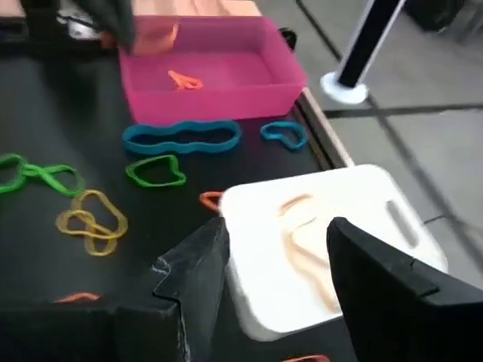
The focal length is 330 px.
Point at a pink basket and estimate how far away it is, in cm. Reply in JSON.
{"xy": [208, 65], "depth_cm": 56.0}
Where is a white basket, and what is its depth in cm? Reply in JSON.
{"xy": [319, 246], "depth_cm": 37.9}
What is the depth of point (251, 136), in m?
0.480
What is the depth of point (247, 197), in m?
0.322
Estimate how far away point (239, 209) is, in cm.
31.9
